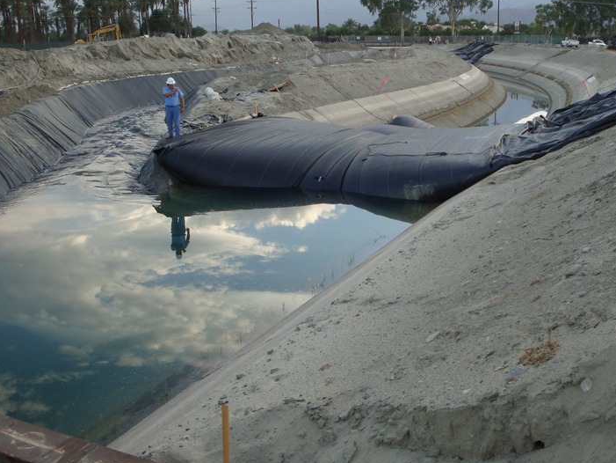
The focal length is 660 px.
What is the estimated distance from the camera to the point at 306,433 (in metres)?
5.46

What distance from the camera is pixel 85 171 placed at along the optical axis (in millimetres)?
18226

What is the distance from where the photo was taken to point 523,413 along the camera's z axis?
4.21 meters

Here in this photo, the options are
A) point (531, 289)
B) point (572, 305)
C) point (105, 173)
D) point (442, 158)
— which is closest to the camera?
point (572, 305)

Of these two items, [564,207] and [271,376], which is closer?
[271,376]

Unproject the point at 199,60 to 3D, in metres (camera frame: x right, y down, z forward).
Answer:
(-6.76, -10.65, 41.04)

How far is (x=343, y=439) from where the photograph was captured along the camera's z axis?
516 centimetres

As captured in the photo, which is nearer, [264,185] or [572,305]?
[572,305]

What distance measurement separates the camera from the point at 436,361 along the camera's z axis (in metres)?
5.63

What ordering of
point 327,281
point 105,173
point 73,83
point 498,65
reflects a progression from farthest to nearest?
point 498,65, point 73,83, point 105,173, point 327,281

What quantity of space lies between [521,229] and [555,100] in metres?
30.7

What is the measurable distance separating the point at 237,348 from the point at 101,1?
5874 cm

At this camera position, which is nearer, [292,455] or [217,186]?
[292,455]

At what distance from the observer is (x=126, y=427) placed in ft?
23.4

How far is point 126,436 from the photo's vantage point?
676 centimetres

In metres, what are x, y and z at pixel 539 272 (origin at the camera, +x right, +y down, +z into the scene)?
(2.40, 0.43, 6.74)

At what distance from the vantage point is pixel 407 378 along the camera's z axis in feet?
17.9

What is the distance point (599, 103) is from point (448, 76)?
23593 millimetres

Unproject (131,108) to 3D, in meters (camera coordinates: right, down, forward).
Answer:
(-7.96, -5.55, 30.07)

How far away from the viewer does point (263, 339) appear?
8.58 m

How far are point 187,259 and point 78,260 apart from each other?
6.32 feet

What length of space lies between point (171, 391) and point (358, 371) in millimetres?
2612

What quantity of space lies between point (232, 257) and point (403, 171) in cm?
480
